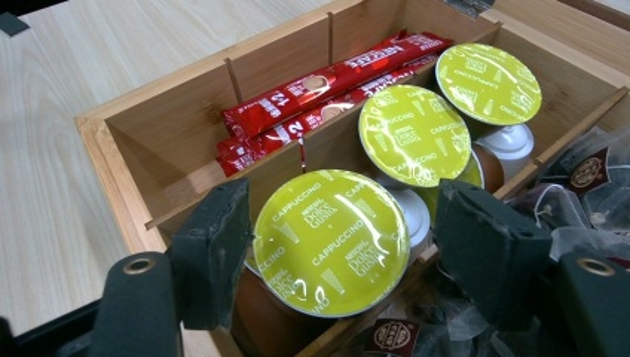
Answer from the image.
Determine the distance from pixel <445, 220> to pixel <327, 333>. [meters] Around 0.050 m.
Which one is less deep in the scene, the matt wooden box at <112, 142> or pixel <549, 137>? I'd say the matt wooden box at <112, 142>.
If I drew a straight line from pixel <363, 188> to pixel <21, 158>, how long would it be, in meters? My estimate is 0.267 m.
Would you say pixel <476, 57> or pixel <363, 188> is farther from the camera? Pixel <476, 57> is further away.
